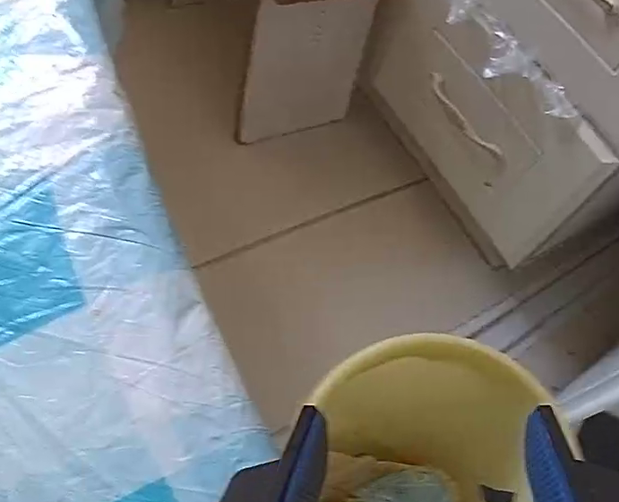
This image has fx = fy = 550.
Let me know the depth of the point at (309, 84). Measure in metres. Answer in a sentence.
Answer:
In this image, the depth of the point at (309, 84) is roughly 0.724 metres.
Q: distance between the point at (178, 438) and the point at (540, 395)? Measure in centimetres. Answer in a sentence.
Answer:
The straight-line distance between the point at (178, 438) and the point at (540, 395) is 30.4 centimetres.
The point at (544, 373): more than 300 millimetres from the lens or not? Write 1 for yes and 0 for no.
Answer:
1
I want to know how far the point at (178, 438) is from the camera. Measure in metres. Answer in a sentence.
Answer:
The point at (178, 438) lies at roughly 0.145 metres from the camera.
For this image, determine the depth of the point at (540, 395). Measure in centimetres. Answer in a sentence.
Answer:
The range from the camera to the point at (540, 395) is 36.5 centimetres.
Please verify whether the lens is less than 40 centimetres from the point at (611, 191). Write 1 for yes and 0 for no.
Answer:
0
